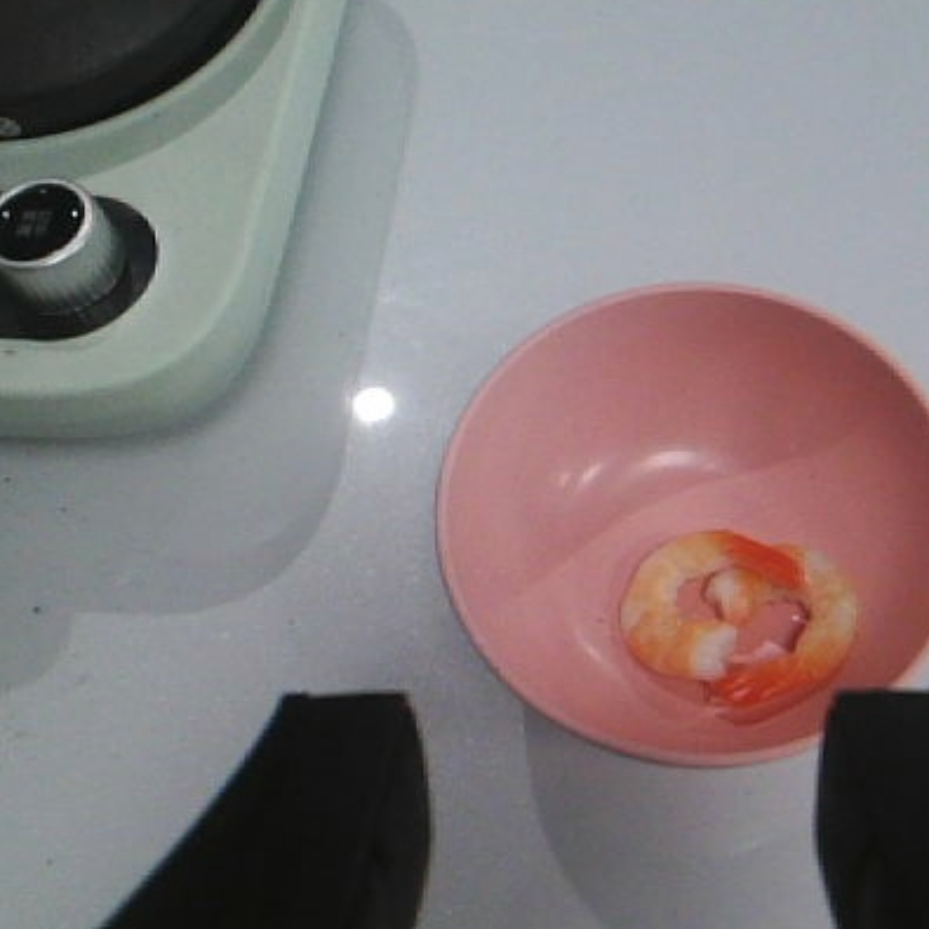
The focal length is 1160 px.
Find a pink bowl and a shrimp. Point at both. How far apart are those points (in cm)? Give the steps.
Pink bowl: at (662, 412), depth ≈ 34.3 cm
Shrimp: at (678, 645), depth ≈ 32.2 cm
Gap across the image ≈ 6.6 cm
Depth gap = 34.3 - 32.2 = 2.1 cm
Straight-line distance = sqrt(gap across the image^2 + depth gap^2) = sqrt(6.6^2 + 2.1^2) = 6.9 cm
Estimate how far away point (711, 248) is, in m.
0.41
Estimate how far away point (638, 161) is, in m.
0.43
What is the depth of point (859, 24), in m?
0.46
